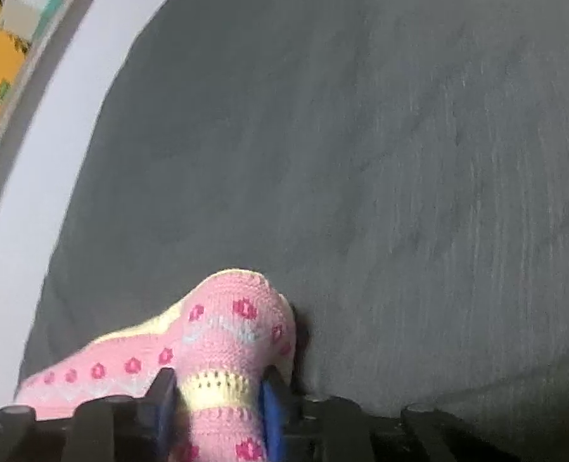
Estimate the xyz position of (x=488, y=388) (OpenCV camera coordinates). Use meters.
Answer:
(0.045, 0.032, 0.090)

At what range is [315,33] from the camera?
22.0cm

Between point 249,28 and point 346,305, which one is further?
point 249,28

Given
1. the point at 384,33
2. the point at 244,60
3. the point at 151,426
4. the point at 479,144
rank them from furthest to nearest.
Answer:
the point at 244,60 → the point at 384,33 → the point at 479,144 → the point at 151,426

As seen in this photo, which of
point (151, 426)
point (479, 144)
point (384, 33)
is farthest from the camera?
point (384, 33)

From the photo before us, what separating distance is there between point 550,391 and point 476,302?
0.029 metres

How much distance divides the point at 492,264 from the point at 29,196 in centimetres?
63.8

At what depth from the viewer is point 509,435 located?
82 millimetres

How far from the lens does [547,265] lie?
90mm

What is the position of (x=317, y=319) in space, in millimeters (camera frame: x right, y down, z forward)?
(10, 27, 143)

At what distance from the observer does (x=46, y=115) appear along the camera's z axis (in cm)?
63.0

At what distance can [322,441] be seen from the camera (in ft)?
0.255

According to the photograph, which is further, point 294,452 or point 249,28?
point 249,28

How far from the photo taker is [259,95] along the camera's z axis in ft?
0.799

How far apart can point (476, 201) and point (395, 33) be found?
87 mm

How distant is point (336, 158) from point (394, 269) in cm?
5.7

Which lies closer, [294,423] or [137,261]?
[294,423]

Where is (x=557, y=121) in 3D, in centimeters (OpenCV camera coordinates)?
(6.8, -2.7, 10.0)

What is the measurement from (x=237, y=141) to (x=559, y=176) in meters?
0.176

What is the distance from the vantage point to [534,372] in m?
0.083

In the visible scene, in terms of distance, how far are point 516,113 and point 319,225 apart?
77 millimetres

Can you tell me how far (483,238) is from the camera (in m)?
0.107

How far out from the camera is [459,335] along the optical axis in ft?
0.334
